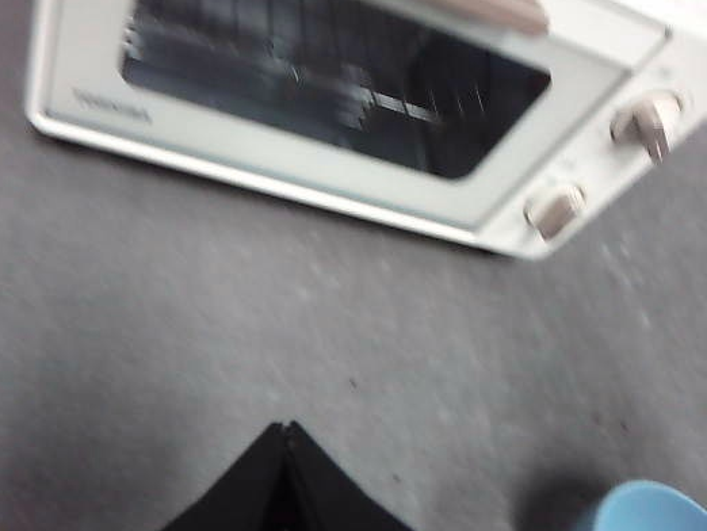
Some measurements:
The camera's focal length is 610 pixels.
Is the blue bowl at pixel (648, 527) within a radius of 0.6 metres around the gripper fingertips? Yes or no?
yes
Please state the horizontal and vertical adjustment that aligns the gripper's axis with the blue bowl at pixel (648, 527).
right 0.206 metres, down 0.161 metres
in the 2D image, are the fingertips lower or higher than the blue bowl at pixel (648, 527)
higher
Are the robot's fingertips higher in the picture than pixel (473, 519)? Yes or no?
yes
